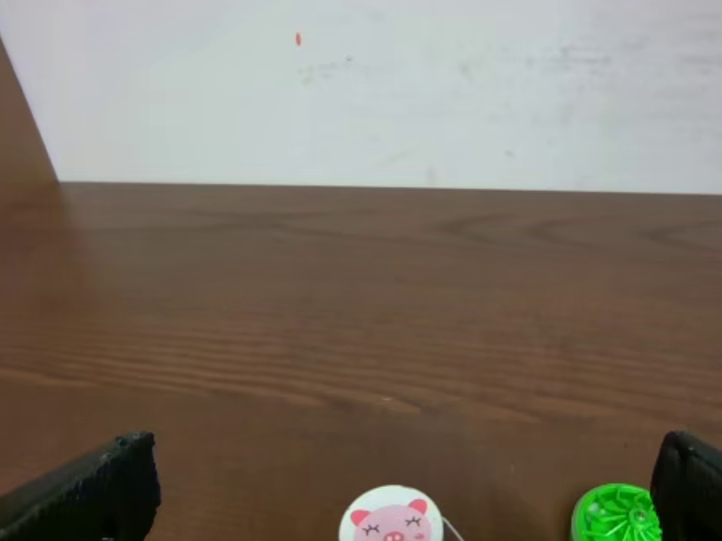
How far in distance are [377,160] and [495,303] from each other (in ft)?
0.87

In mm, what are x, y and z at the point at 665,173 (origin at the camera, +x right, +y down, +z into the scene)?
(331, -106, 542)

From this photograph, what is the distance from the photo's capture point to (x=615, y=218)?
516 mm

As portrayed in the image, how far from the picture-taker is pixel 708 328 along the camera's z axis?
0.36 m

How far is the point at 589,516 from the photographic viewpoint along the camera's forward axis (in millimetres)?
224

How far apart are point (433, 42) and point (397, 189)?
165 millimetres

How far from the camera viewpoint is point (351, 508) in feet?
0.84

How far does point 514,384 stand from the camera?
33.1cm

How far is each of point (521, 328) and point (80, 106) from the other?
0.58 metres

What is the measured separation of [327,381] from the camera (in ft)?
1.15

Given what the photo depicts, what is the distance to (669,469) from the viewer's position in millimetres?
86

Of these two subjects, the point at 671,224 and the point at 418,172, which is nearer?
the point at 671,224

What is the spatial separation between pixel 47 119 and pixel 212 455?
1.821 feet

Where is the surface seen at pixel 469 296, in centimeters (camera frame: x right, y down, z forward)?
(8.9, 2.1, 41.8)

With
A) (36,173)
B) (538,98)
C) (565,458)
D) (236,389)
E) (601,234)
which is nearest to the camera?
(565,458)

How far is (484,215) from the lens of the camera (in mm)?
540

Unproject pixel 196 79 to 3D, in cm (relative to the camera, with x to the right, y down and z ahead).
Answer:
(-18.5, -21.6, 60.0)

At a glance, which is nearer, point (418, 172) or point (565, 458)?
point (565, 458)

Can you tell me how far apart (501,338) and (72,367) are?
309 millimetres

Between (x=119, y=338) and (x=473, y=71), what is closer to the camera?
(x=119, y=338)

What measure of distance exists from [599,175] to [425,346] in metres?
0.33

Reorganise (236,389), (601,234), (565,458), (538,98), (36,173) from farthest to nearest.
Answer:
(36,173) → (538,98) → (601,234) → (236,389) → (565,458)

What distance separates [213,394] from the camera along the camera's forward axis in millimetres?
347
